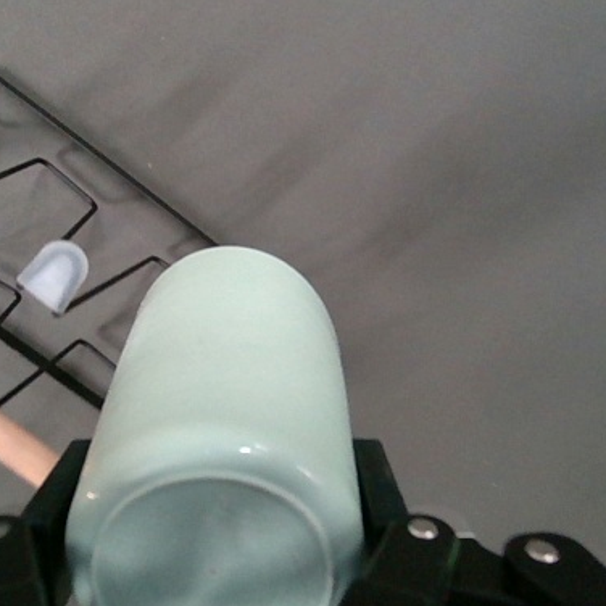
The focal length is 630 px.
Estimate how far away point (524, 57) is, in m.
0.359
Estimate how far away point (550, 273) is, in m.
0.391
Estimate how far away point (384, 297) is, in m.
0.393
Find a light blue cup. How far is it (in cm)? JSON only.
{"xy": [215, 519], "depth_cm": 11.4}
